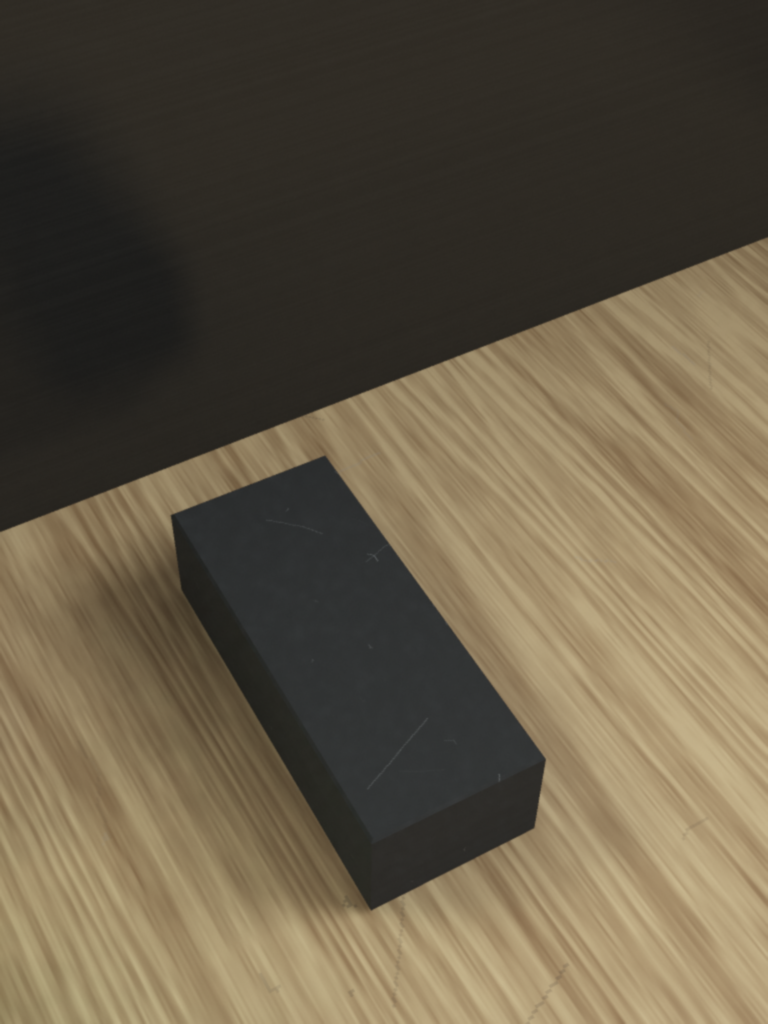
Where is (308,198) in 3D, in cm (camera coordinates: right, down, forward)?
(-1.7, -7.2, 34.3)

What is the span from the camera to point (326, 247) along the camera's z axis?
1.167ft

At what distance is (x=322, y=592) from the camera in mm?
317

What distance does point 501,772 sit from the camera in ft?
0.945

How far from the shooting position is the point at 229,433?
38.2 cm

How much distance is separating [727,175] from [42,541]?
0.212 m

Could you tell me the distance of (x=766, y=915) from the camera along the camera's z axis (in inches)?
11.77

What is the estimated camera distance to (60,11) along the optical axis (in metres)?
0.280

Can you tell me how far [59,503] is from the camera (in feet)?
1.207

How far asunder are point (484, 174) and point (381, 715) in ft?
0.472

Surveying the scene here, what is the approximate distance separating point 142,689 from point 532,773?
9.4 cm

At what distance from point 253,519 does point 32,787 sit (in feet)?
0.244

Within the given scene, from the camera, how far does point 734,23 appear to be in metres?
0.375

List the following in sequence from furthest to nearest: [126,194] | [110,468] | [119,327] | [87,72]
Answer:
1. [110,468]
2. [119,327]
3. [126,194]
4. [87,72]

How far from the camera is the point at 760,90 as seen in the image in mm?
398

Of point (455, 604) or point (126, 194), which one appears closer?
point (126, 194)

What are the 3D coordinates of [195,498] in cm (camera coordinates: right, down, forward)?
(-4.7, -0.3, 37.2)

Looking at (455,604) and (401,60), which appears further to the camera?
(455,604)

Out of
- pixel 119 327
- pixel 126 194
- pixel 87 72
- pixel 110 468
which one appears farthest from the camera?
pixel 110 468

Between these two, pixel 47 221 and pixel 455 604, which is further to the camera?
pixel 455 604

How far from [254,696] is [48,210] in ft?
0.365

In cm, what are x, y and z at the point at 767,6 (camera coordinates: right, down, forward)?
(9.7, -12.8, 37.7)
